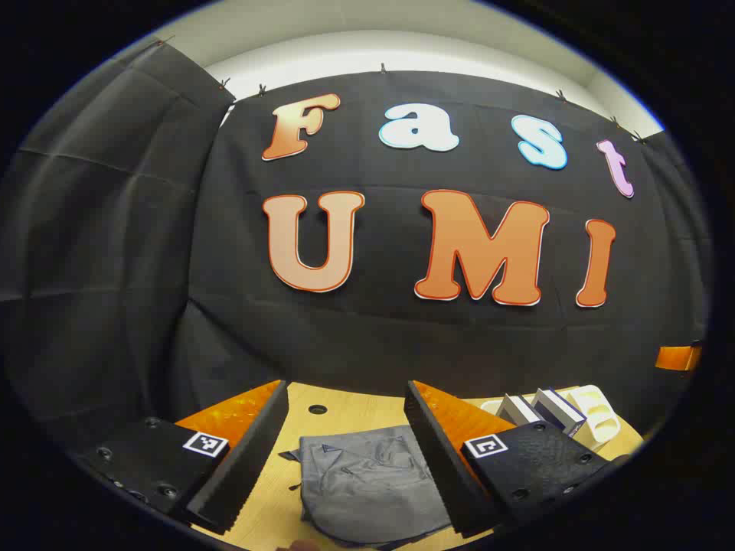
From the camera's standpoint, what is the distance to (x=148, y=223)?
0.530 m

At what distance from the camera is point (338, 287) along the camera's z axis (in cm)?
69.6

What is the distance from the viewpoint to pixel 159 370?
0.601 meters

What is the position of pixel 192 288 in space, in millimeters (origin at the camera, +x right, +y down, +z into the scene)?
(-680, 56, 780)

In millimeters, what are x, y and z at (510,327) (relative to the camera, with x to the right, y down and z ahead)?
(432, 170, 631)

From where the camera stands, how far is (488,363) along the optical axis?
66.6cm

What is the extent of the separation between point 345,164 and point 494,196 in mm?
417

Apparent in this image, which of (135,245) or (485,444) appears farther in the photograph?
(135,245)

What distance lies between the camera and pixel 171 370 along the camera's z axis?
0.667 meters

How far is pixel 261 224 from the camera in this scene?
0.715 metres

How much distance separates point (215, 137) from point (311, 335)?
0.978 meters

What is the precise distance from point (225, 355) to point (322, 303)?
1.565ft

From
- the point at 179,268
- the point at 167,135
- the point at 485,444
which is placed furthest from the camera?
the point at 179,268

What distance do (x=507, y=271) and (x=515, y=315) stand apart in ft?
0.521

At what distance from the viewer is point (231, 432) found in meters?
0.071

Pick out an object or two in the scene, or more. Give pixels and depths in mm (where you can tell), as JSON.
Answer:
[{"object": "grey schoolbag", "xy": [366, 483]}, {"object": "wooden table", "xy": [347, 409], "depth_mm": 660}]

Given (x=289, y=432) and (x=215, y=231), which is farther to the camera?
(x=215, y=231)

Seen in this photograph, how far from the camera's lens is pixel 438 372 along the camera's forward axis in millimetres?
697
